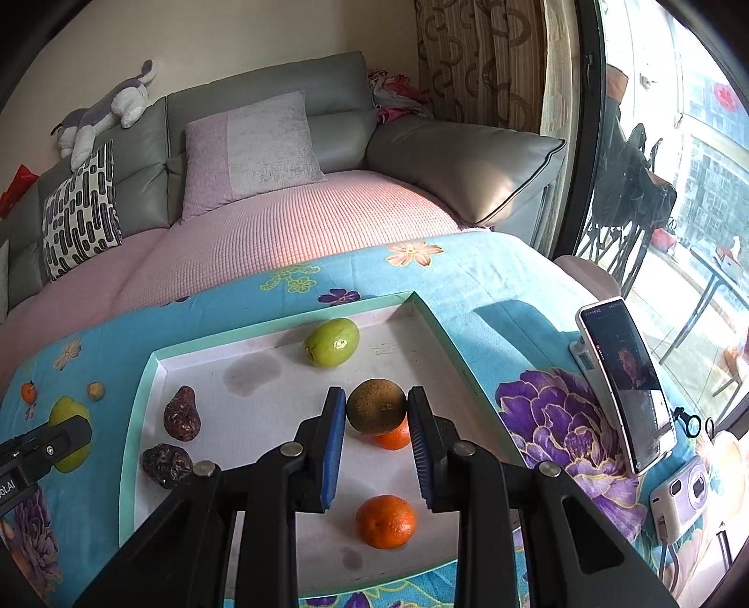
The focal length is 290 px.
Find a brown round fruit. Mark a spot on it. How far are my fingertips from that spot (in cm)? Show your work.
Where the fingertips would meet: at (375, 400), depth ≈ 12.9 cm
Brown round fruit: at (376, 406), depth ≈ 11.6 cm
Forward = object depth − fingertip depth = 11.6 − 12.9 = -1.3 cm
Right of the fingertips ≈ 0.0 cm
Down from the fingertips ≈ -0.1 cm
Straight-line distance = √(forward² + right² + down²) = √((-1.3)² + 0.0² + (-0.1)²) = 1.3 cm
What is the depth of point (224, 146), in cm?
60.0
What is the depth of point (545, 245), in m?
0.75
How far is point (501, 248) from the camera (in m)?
0.40
